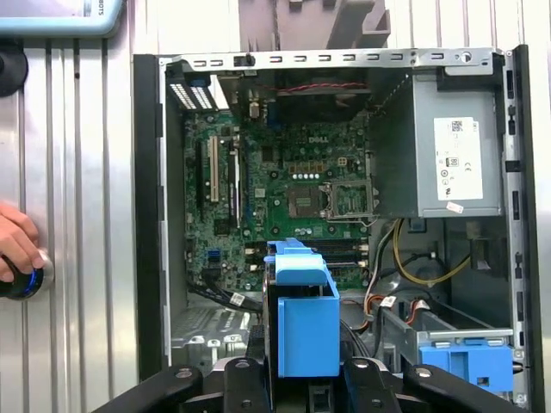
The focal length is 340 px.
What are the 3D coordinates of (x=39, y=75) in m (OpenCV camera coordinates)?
(-0.335, -0.194, 0.483)

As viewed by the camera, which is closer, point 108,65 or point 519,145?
point 519,145

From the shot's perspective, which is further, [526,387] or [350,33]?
[350,33]

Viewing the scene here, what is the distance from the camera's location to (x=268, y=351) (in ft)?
0.39

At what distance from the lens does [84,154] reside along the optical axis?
0.48 m

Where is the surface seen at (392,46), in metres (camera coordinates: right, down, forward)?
(0.170, -0.236, 0.486)

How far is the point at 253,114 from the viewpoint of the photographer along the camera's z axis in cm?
43.7

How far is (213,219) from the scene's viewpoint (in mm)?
458

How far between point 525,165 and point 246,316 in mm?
320

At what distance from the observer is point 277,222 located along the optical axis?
18.04 inches

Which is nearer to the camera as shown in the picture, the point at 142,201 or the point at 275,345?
the point at 275,345

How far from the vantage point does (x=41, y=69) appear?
0.48 meters

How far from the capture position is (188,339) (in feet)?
1.05

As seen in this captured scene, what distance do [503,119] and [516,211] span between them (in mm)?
86

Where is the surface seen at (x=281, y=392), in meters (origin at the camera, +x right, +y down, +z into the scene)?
(0.003, 0.061, 0.113)

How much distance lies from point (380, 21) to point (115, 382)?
618mm

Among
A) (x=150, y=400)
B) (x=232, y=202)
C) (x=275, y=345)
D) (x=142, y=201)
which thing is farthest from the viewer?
(x=232, y=202)

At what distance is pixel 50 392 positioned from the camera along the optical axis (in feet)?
1.54

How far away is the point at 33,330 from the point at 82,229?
157mm

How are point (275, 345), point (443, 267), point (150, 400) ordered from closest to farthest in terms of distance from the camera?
point (150, 400) < point (275, 345) < point (443, 267)

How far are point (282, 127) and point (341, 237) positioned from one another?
16.7cm

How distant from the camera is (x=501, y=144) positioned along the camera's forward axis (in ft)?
1.03

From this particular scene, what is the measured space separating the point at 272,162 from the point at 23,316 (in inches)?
16.14
